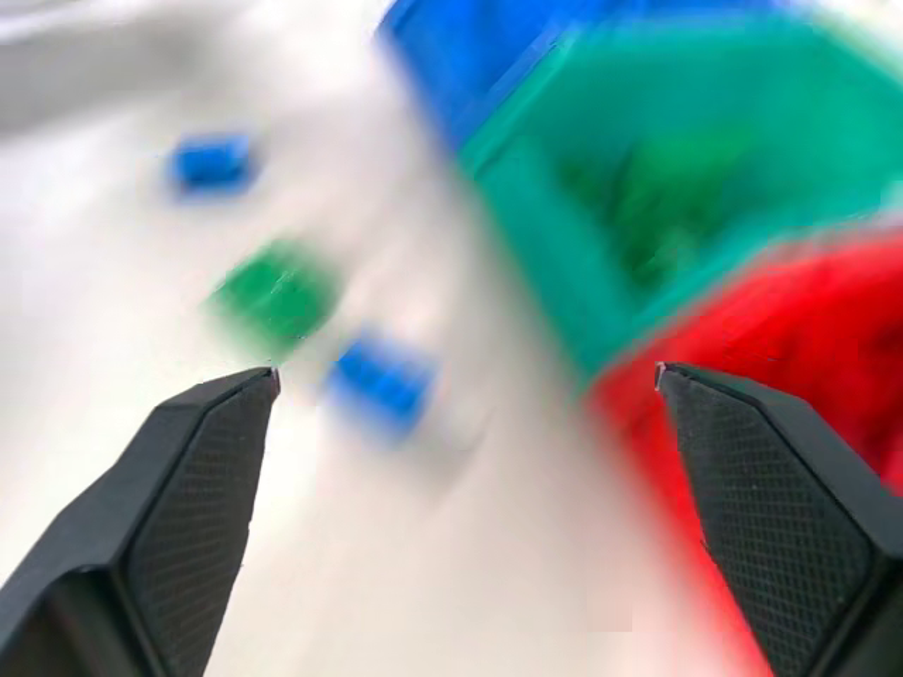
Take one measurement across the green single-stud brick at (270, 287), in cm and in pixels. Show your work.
True size ~ 3.6 cm
Edge pixels: (246, 263), (314, 331)
Apparent size = sqrt((314 - 246)**2 + (331 - 263)**2) = 96 px
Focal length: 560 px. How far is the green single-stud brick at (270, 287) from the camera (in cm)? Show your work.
Depth = focal length * true size / apparent size = 560 * 3.6 / 96 = 21.0 cm
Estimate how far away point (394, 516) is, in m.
0.19
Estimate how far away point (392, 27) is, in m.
0.30
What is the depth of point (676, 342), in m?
0.16
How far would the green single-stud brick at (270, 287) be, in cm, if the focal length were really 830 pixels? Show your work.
Depth = focal length * true size / apparent size = 830 * 3.6 / 96 = 31.1 cm
